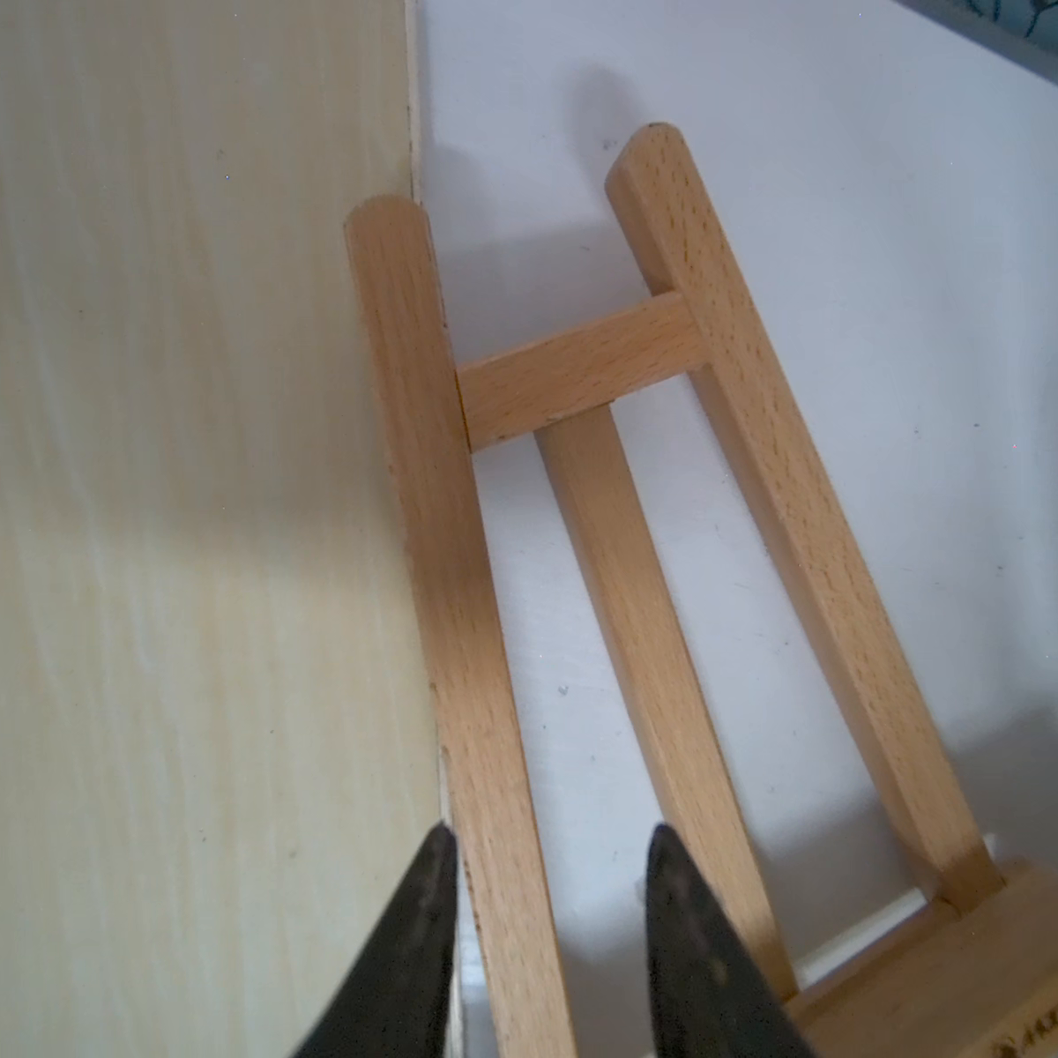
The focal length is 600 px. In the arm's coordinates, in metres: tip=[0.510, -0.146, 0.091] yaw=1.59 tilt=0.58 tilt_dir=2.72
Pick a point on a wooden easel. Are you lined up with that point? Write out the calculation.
Wooden easel: pixel (631, 586)
Spot straight below the gripper: (494, 759)
Offset right in the picture ≈ 0.041 m
Offset up in the picture ≈ 0.036 m
Picture right, in the arm's axes = (cos(yaw), sin(yaw)) = (cos(1.59), sin(1.59)) = (-0.019, 1.000)
Picture up, in the arm's axes = (-sin(yaw), cos(yaw)) = (-1.000, -0.019)
Move = offset right * picture right + offset up * picture up = 0.041 * (-0.019, 1.000) + 0.036 * (-1.000, -0.019) = (-0.037, 0.040) m
New position = tip + move = (0.510, -0.146) + (-0.037, 0.040) = (0.473, -0.106) m
Distance to move = sqrt((-0.037)^2 + 0.040^2) = 0.054 m
Lined up (within 0.02 m)? 0.054 >= 0.02, so no
